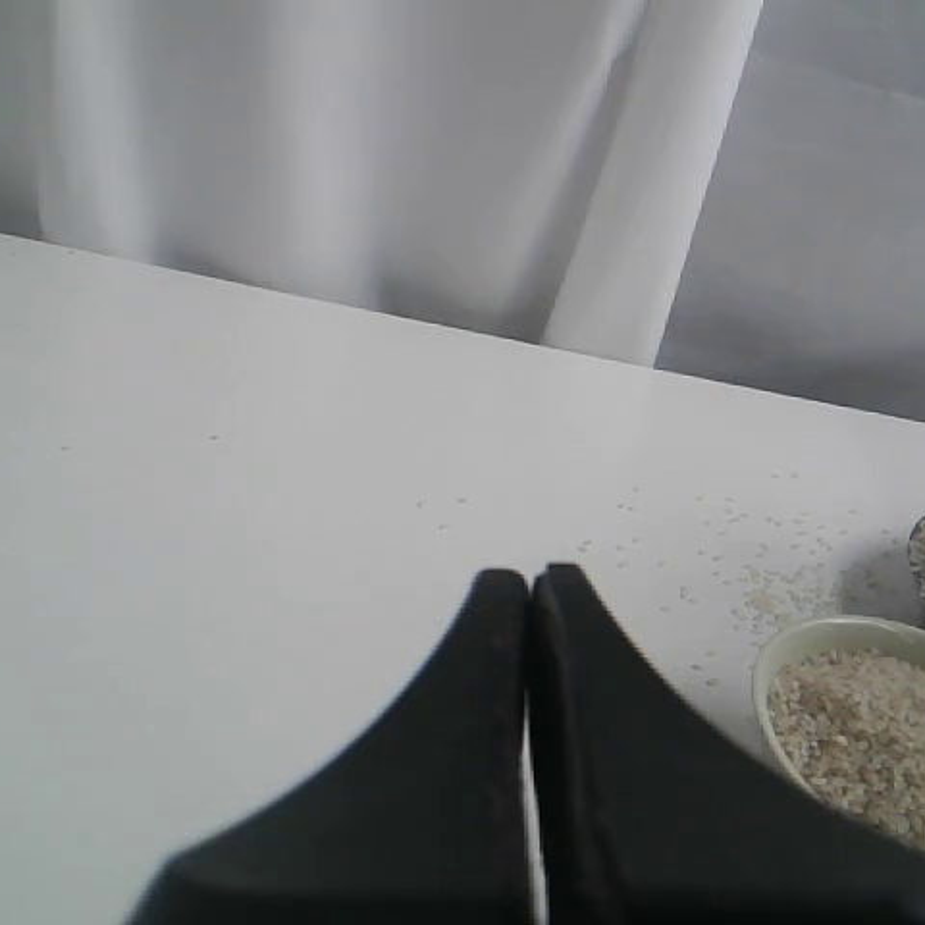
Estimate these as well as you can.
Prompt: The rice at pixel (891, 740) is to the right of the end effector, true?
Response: Yes.

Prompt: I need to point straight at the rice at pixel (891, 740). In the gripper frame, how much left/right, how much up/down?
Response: 13.3 centimetres right; 15.9 centimetres down.

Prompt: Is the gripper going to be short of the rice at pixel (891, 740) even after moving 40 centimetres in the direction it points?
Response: No.

